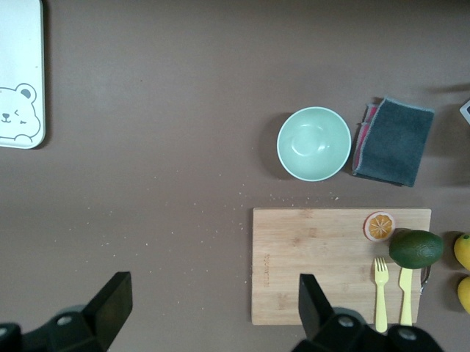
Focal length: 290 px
Where is the wooden cutting board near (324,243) left-right relative to the gripper fingers, and how far, in cm? Answer in JSON. Count right as positive.
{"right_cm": 17.6}
What distance is the wooden cutting board from the camera at, in cm? Answer in JSON.
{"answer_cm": 52.6}
Forward distance along the approach axis, fingertips to the avocado, in cm? Answer in JSON.
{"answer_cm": 29.5}
Checking alignment with the avocado: does the arm go left or right? Answer in JSON.
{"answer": "right"}
Is the target, the orange slice, left or right of where the fingers are? Answer in JSON.
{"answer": "right"}
How much distance separates the camera from the orange slice, in cm? Answer in JSON.
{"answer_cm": 51.7}
